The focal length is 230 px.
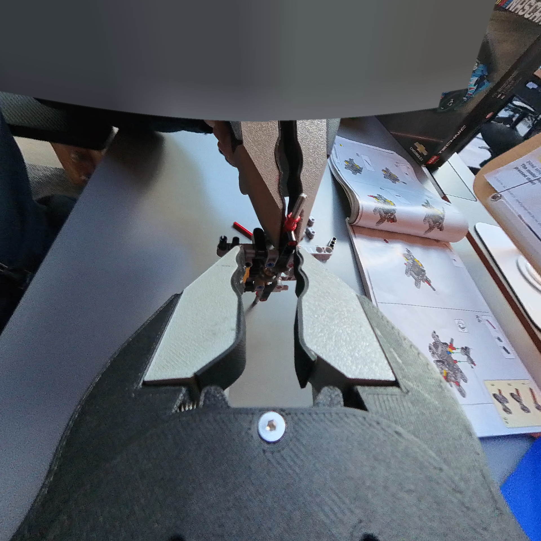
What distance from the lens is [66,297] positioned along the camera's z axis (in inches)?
7.51

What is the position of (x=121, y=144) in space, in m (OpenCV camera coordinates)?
(-0.198, -0.167, 0.302)

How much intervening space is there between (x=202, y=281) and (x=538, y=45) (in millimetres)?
614

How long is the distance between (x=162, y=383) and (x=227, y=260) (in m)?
0.07

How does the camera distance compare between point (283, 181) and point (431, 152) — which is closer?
point (283, 181)

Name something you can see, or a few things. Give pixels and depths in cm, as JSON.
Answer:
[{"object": "assembly", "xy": [268, 269], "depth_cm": 15.8}, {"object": "dark box", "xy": [483, 117], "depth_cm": 43.8}, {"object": "red axle", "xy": [241, 228], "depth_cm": 27.5}]

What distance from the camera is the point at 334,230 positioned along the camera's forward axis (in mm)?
324

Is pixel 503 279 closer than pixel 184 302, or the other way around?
pixel 184 302

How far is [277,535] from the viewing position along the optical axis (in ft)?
0.12

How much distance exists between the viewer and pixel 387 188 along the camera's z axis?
15.33 inches

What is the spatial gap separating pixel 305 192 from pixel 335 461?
5.31 inches

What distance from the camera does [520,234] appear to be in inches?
12.43

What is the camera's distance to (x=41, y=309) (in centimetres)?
18.2

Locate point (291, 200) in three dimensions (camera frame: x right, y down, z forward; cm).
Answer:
(1.4, -4.7, 15.3)

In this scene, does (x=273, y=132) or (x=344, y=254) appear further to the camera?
(x=344, y=254)

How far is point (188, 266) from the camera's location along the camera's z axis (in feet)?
0.77

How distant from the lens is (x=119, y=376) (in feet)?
0.21

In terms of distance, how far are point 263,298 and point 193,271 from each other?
8.8 cm
